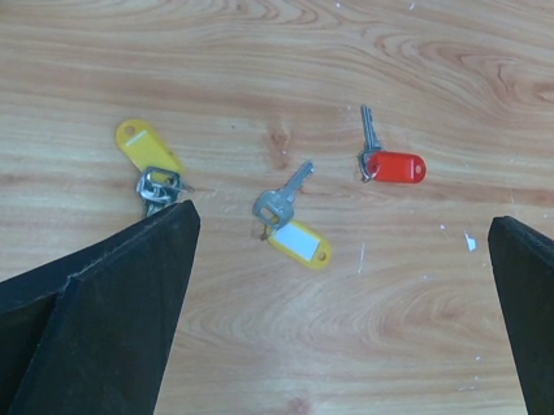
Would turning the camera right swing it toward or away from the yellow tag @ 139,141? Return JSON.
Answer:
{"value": "away from"}
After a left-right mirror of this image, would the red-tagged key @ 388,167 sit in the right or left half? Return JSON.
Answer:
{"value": "left"}
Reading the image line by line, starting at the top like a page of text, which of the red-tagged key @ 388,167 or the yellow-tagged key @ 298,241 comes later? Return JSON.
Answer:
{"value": "the yellow-tagged key"}
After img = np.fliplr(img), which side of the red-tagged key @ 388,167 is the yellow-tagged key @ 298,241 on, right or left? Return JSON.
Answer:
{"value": "right"}
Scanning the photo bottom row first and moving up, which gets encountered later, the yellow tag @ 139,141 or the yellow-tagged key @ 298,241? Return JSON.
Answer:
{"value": "the yellow tag"}
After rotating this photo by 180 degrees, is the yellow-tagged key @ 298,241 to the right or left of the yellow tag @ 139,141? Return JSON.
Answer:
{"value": "left"}
